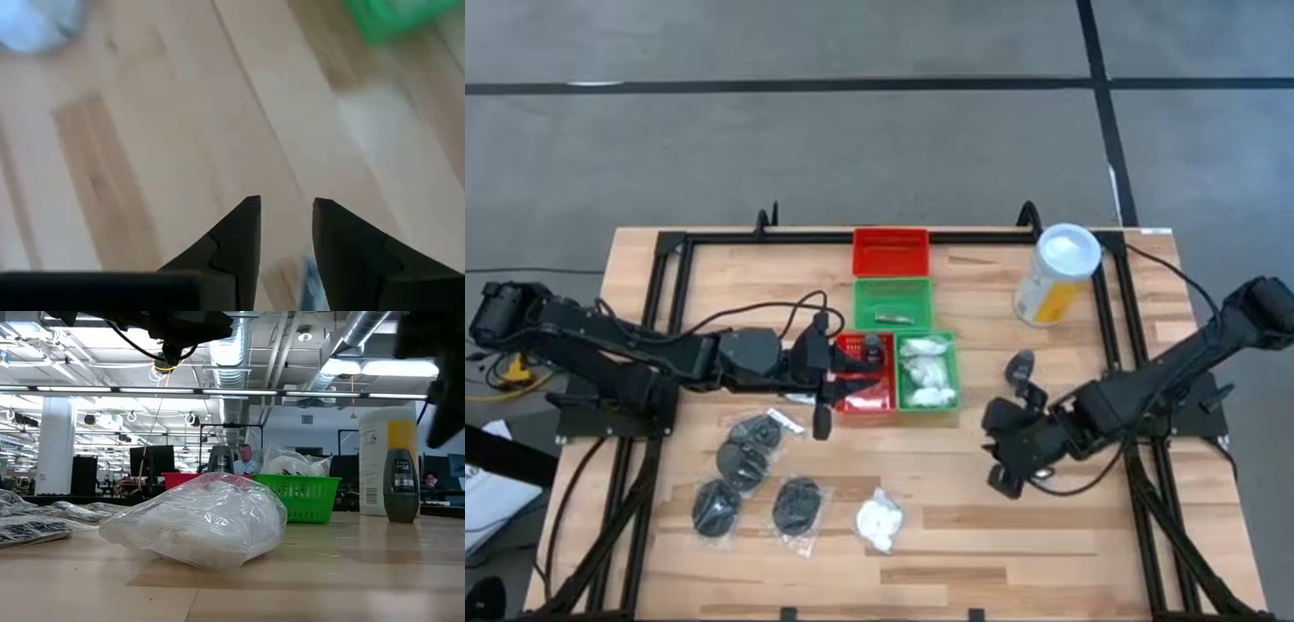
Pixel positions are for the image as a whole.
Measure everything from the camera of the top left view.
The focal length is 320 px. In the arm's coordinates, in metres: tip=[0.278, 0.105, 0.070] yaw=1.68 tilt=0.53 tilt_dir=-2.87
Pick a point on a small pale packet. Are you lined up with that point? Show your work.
Small pale packet: pixel (311, 289)
Where the gripper would land: (288, 205)
Error right in the image ≈ 0.013 m
Error up in the image ≈ -0.048 m
Image right, in the arm's axes = (cos(yaw), sin(yaw)) = (cos(1.68), sin(1.68)) = (-0.109, 0.994)
Image up, in the arm's axes = (-sin(yaw), cos(yaw)) = (-0.994, -0.109)
Move = error right * image right + error up * image up = 0.013 * (-0.109, 0.994) + (-0.048) * (-0.994, -0.109) = (0.046, 0.018) m
Target = tip + move = (0.278, 0.105) + (0.046, 0.018) = (0.324, 0.123) m
Length of the move = sqrt(0.046^2 + 0.018^2) = 0.049 m
Lined up (within 0.02 m)? 0.049 >= 0.02, so no
